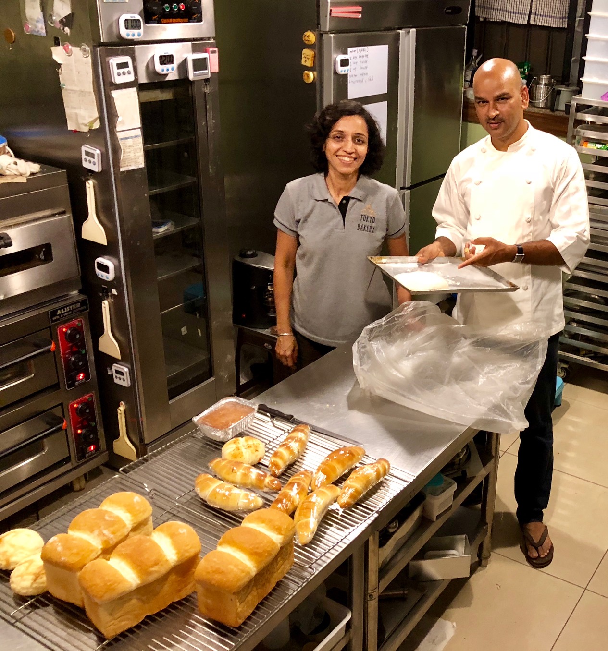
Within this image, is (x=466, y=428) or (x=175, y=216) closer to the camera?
(x=466, y=428)

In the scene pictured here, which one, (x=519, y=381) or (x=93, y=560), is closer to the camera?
(x=93, y=560)

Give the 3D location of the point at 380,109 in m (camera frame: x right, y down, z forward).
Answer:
(0.36, -1.03, 3.40)

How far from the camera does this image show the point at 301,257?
8.23 feet

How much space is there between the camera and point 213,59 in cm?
273

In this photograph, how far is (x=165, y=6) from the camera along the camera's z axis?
2.50 meters

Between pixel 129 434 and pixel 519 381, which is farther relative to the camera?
pixel 129 434

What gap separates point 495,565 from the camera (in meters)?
2.47

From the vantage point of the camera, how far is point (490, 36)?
420 centimetres

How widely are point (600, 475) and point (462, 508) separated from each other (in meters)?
0.86

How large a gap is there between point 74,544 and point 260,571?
33cm

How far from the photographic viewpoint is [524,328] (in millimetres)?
2250

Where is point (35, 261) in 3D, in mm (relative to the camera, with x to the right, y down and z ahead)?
(-953, -226, 2533)

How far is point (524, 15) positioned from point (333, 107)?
2.20 m

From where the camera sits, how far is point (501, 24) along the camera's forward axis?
4137 millimetres

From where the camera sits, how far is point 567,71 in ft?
13.0

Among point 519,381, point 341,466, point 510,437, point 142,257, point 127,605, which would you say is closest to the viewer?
point 127,605

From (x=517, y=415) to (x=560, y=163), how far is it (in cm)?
80

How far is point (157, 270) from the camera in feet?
9.40

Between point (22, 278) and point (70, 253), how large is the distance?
0.22m

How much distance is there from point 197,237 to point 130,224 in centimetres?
43

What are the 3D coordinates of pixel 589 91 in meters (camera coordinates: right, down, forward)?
(1.32, -1.08, 3.30)

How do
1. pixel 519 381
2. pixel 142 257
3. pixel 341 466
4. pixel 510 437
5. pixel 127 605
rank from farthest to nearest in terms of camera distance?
1. pixel 510 437
2. pixel 142 257
3. pixel 519 381
4. pixel 341 466
5. pixel 127 605
